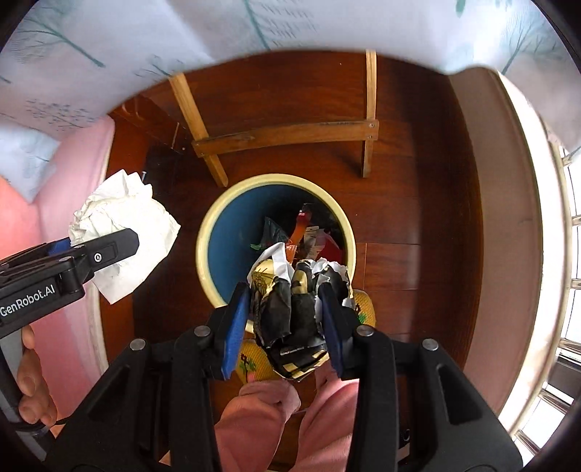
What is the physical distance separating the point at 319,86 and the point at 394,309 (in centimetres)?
68.3

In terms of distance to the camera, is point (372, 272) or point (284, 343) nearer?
point (284, 343)

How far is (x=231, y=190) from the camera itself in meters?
0.332

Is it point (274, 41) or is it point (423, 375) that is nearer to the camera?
point (423, 375)

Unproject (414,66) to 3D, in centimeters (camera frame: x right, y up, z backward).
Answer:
(46.9, 58.3, -55.1)

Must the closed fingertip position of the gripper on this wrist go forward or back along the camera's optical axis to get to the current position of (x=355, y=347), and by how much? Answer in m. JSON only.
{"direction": "back", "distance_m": 0.057}

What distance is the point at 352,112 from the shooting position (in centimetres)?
56.3

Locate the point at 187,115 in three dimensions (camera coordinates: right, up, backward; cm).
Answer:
(-20.9, 24.3, -41.2)

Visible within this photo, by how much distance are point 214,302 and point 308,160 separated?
1.411 feet

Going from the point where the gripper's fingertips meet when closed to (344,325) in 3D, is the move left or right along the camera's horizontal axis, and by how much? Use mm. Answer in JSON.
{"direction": "right", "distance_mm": 23}

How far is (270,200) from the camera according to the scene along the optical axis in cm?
39.4

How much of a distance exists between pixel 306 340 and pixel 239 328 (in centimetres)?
3.4

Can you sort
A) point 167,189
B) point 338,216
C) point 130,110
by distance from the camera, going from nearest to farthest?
point 338,216, point 130,110, point 167,189

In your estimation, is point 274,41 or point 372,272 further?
point 372,272

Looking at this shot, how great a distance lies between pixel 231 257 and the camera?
16.07 inches

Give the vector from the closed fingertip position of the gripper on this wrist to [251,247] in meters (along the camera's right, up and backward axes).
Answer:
(-0.073, -0.006, -0.353)

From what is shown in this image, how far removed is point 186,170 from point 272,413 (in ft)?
2.253

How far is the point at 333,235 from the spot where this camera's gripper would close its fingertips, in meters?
0.277

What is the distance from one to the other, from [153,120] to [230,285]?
490 mm

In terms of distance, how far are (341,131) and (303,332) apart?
0.414m

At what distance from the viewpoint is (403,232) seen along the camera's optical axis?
52.7cm

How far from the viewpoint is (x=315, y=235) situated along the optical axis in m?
0.419

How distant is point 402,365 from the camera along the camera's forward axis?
6.2 cm

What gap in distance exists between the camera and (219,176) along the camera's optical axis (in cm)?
55.7

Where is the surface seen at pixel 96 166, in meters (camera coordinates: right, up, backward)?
(-0.392, 0.127, -0.330)

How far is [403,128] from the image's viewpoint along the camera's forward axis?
0.544m

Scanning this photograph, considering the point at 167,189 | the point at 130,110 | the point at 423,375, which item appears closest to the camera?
the point at 423,375
